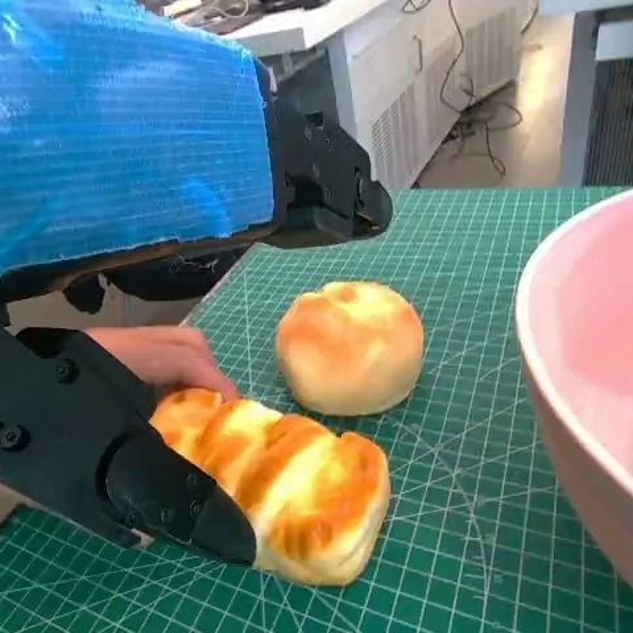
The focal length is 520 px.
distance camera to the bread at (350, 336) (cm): 23.4
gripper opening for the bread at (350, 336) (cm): 7.0
